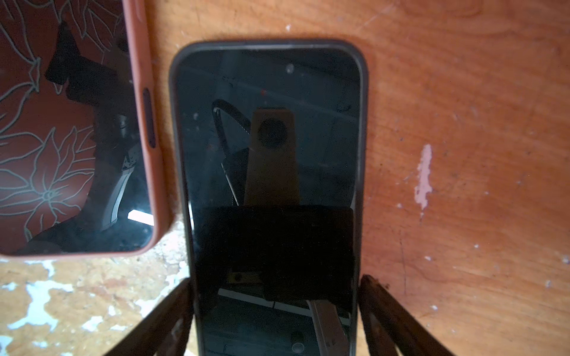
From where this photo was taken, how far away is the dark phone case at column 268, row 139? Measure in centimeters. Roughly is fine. 8 cm
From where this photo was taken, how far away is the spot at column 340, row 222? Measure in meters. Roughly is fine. 0.09 m
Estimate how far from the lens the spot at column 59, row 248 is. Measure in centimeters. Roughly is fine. 8 cm
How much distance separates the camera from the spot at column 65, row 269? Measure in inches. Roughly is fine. 4 in
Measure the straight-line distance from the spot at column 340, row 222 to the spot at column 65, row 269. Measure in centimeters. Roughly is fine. 13 cm
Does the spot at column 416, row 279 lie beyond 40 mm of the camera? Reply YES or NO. YES
